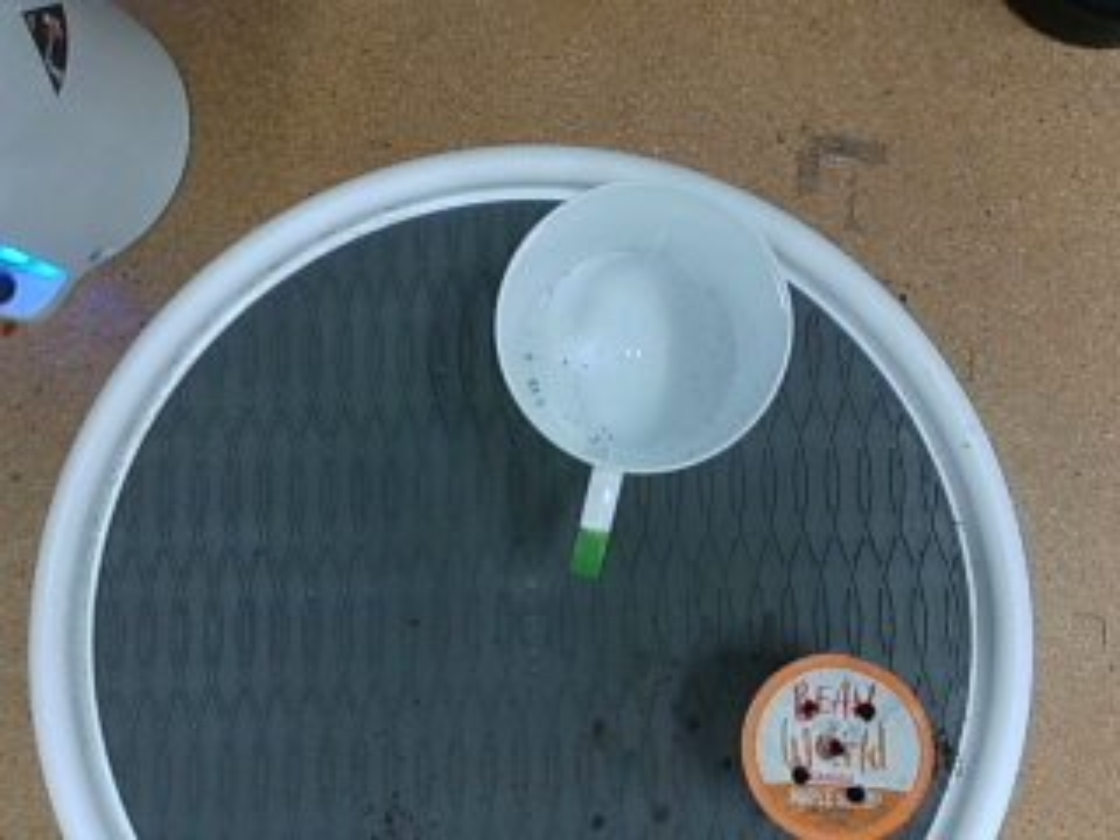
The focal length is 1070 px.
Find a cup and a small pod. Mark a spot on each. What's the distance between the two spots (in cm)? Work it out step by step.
Cup: at (645, 334), depth ~ 32.9 cm
Small pod: at (841, 736), depth ~ 29.2 cm
Gap in the image plane ~ 12.3 cm
Depth gap = 32.9 - 29.2 = 3.7 cm
Straight-line distance = sqrt(gap in the image plane**2 + depth gap**2) = sqrt(12.3**2 + 3.7**2) = 12.8 cm
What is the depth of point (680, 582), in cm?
33.7
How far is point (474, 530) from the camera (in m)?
0.339
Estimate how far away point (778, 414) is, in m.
0.340
